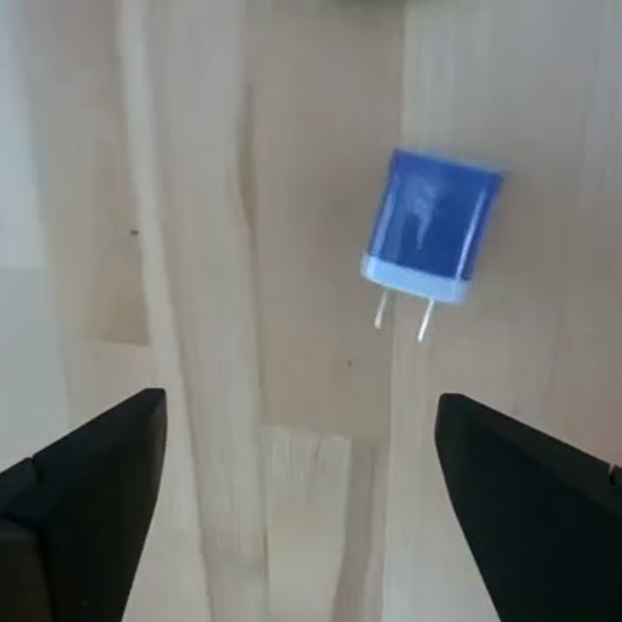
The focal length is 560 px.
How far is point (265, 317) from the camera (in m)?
0.197
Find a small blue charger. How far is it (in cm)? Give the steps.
Pixel: (430, 220)
Edge pixels: (373, 229), (476, 260)
Apparent size = sqrt((476 - 373)^2 + (260 - 229)^2) = 108 px
Real size ≈ 2.6 cm
Distance = focal length * real size / apparent size = 560 * 2.6 / 108 = 13.5 cm
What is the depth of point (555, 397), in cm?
16.6
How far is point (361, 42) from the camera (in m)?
0.159
